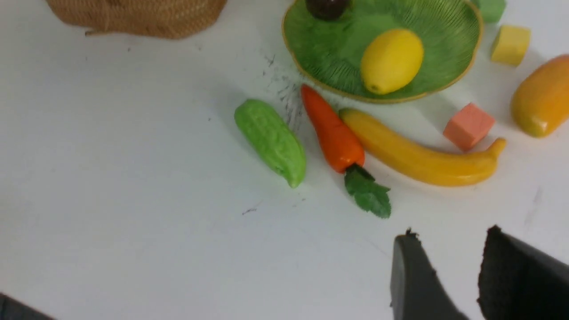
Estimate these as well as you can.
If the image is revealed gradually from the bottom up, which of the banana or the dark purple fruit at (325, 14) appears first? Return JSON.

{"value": "the banana"}

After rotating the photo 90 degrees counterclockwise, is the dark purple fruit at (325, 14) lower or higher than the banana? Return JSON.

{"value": "lower"}

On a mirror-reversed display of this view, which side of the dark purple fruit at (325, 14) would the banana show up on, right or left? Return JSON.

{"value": "left"}

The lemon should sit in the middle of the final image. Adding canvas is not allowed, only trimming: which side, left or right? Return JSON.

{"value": "left"}

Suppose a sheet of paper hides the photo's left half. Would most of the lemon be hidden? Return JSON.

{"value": "no"}

